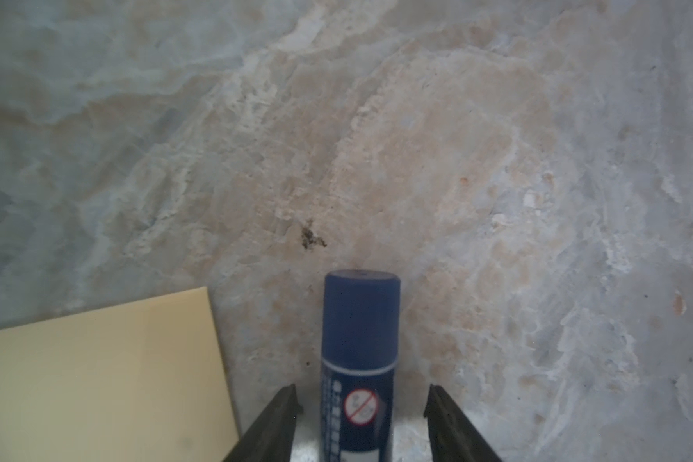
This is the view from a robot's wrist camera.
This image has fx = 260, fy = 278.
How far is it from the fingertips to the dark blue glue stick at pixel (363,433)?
1.8 cm.
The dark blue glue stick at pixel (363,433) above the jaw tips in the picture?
No.
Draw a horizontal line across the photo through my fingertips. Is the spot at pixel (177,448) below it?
Yes.
